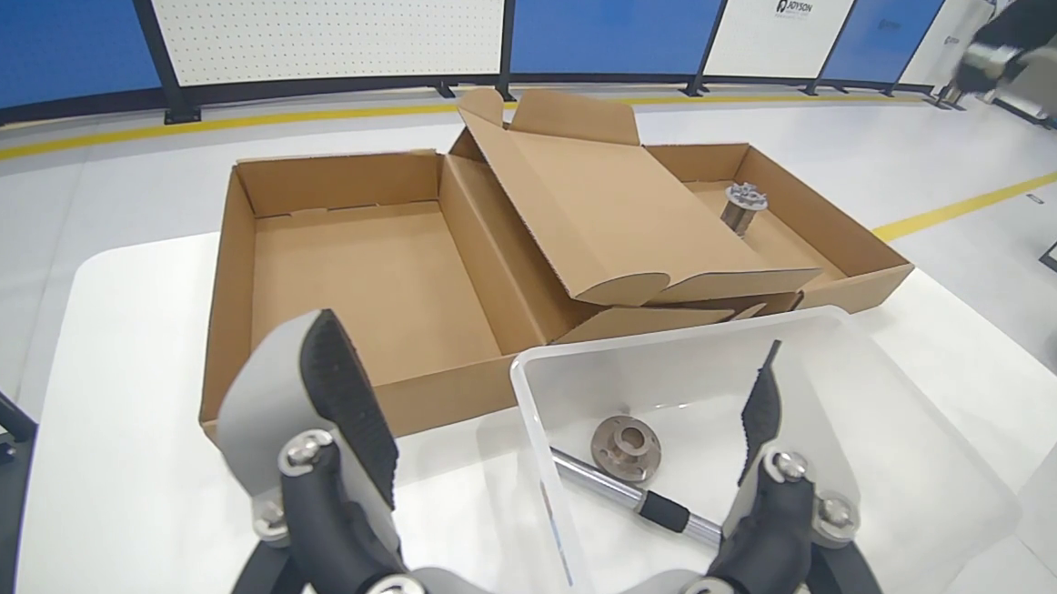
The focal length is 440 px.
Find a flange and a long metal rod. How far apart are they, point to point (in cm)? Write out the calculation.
Flange: at (625, 444), depth ≈ 34.4 cm
Long metal rod: at (635, 502), depth ≈ 32.4 cm
Gap in the image plane ≈ 3.9 cm
Depth gap = 34.4 - 32.4 = 2.0 cm
Total distance = √(gap in the image plane² + depth gap²) = √(3.9² + 2.0²) = 4.4 cm
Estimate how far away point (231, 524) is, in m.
0.291
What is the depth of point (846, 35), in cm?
283.7
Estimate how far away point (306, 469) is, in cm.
8.1
